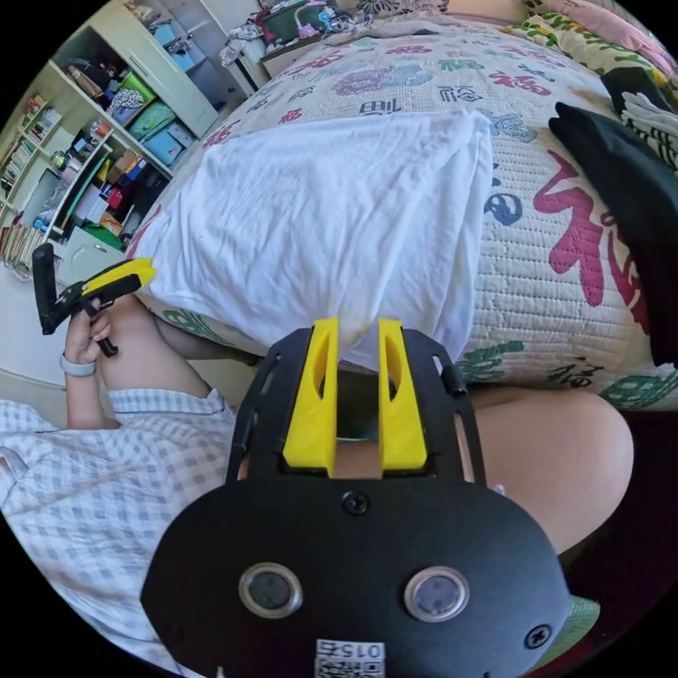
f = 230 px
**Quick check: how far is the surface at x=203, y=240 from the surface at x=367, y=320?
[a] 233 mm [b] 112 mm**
a

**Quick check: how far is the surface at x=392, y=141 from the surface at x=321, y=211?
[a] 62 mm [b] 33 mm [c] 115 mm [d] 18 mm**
c

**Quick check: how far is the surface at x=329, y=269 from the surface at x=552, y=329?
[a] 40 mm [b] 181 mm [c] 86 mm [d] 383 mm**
b

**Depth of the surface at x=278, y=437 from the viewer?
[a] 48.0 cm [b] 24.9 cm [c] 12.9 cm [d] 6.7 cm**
d

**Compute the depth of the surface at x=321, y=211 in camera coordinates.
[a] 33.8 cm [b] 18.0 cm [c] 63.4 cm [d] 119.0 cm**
b

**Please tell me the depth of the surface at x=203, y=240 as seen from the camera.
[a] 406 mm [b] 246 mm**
b

